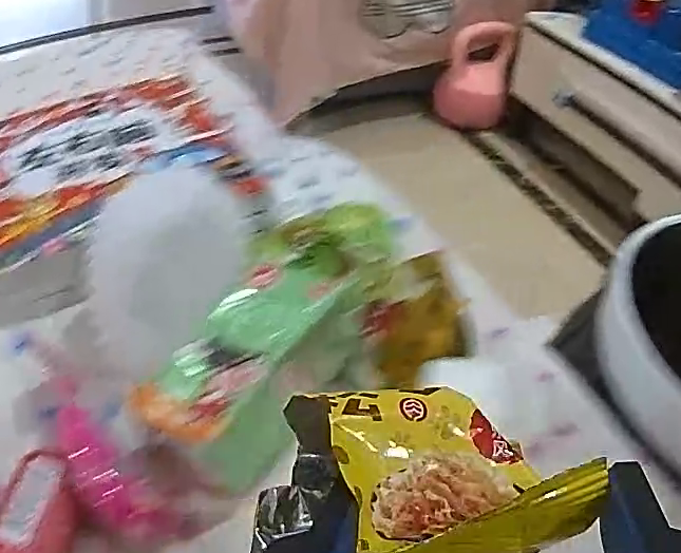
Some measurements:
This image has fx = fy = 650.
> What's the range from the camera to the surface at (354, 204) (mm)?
361
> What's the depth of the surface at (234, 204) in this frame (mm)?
259
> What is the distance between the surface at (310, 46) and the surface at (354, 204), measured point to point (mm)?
1051
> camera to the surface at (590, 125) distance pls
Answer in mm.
1187
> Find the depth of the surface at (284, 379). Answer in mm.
226
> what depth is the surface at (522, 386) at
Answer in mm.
259
